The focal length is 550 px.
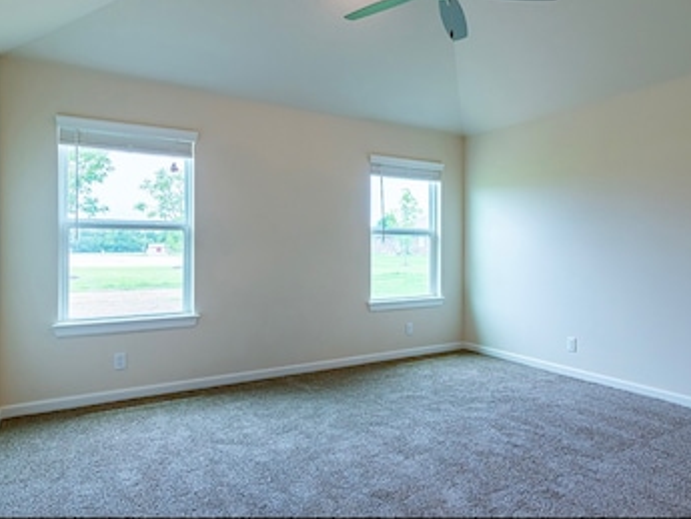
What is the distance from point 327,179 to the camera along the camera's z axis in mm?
5030

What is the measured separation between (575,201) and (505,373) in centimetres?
165

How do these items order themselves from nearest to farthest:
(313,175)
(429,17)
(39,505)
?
(39,505) < (429,17) < (313,175)

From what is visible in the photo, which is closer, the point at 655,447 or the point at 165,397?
the point at 655,447

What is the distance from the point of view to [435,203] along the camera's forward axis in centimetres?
574

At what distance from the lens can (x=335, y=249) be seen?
511 cm

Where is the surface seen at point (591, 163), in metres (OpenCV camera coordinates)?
(2.10, -0.82, 4.37)

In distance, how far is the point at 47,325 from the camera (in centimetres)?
402

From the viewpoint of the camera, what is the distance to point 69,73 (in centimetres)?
400

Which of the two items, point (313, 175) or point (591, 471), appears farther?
point (313, 175)

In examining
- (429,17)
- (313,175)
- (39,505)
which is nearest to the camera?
(39,505)

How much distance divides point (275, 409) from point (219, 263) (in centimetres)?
130

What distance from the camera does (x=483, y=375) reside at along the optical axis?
4.76 metres

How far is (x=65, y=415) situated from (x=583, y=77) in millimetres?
4465

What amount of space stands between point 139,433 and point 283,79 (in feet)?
9.11

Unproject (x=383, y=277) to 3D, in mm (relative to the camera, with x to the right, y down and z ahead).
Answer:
(406, 175, 5455)

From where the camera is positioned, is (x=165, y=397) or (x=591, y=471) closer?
(x=591, y=471)

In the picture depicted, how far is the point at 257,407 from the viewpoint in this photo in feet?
13.1

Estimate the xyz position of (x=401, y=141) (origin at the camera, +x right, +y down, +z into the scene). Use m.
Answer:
(0.59, -1.19, 5.42)

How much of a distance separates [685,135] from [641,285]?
1174mm

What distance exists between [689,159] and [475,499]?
286 cm

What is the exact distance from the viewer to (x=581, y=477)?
8.90 feet

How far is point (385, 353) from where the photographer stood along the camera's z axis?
17.8 feet
